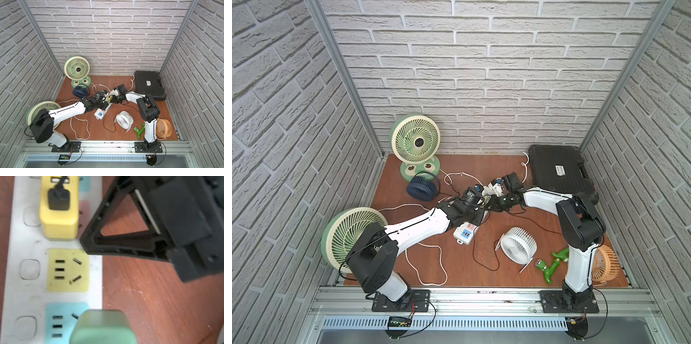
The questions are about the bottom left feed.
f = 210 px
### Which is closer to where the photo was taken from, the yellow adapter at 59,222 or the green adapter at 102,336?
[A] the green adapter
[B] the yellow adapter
[A]

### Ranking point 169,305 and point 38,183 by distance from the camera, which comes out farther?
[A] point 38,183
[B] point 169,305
[B]

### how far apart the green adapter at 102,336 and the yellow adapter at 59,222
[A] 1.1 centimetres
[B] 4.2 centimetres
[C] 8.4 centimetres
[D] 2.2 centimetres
[C]

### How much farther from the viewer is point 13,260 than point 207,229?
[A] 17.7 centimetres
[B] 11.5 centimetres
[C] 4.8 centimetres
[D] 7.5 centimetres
[D]

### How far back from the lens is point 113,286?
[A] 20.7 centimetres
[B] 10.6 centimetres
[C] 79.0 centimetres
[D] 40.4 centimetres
[A]

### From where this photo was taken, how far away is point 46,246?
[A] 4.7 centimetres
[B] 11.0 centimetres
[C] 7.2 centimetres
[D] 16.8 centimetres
[D]

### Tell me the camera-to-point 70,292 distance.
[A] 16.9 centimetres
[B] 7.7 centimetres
[A]

